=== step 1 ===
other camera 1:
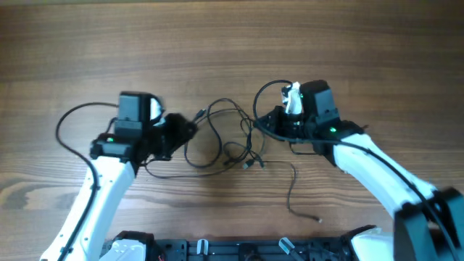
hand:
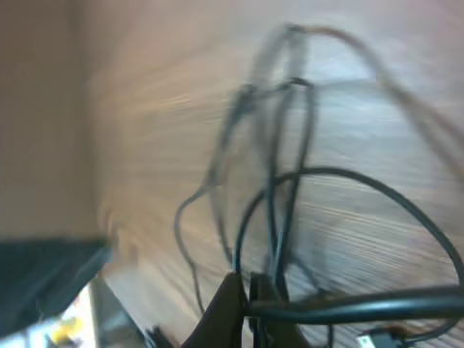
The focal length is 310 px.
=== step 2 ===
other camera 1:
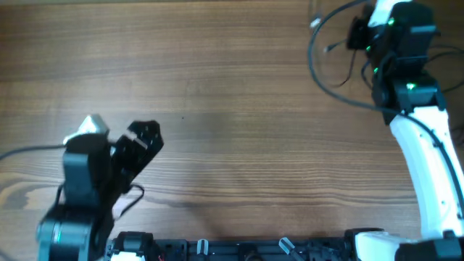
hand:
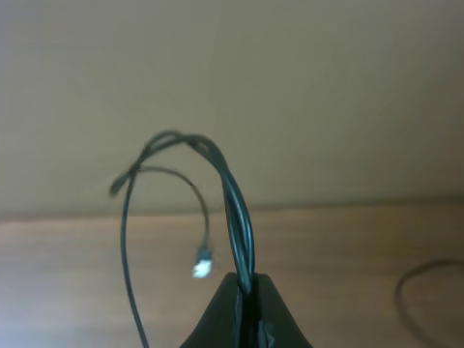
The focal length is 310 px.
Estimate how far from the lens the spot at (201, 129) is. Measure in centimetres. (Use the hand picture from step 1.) about 33.0 centimeters
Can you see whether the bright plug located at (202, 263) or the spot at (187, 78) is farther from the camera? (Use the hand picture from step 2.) the bright plug located at (202, 263)
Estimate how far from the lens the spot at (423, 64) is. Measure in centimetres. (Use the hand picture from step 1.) about 14.6 centimeters
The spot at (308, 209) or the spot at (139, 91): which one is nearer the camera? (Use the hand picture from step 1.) the spot at (308, 209)
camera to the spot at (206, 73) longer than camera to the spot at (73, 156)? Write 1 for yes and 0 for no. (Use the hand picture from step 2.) 0
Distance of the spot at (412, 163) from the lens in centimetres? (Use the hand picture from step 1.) about 15.6 centimeters
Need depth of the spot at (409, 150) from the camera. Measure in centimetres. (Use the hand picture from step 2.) about 45.8 centimeters
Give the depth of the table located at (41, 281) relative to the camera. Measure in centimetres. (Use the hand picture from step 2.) about 46.1 centimeters
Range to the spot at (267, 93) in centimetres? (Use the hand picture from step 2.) about 39.1 centimeters
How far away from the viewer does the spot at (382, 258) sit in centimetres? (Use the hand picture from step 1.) about 17.6 centimeters
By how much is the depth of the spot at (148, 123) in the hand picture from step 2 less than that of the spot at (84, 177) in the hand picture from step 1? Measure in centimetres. 39.5 centimeters
